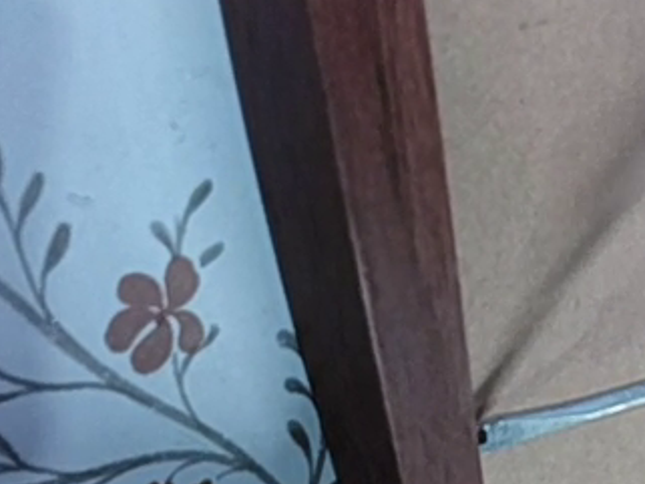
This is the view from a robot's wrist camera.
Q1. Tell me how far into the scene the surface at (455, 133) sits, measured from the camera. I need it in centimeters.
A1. 8.5 cm.

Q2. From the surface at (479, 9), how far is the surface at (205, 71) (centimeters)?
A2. 3.7 cm.

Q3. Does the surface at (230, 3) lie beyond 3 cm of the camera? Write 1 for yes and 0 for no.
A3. 1

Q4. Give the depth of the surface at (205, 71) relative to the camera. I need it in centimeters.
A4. 7.0 cm.

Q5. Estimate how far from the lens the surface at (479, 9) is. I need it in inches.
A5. 3.3 in.

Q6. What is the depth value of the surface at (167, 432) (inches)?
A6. 3.0 in.

